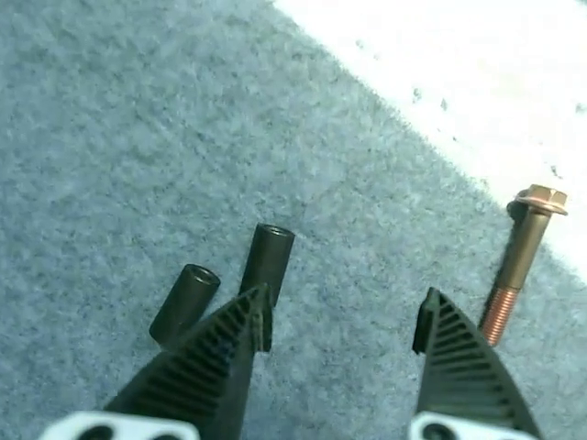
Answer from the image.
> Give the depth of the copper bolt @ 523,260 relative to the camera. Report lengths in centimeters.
17.9 cm.
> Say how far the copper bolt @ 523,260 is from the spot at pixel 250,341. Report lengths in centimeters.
12.9 cm.
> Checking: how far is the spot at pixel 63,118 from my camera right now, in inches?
7.4 in.
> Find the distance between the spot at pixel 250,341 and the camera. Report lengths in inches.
4.4 in.
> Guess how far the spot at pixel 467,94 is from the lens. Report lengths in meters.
0.185 m.
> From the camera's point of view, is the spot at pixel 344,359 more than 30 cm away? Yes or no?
No.
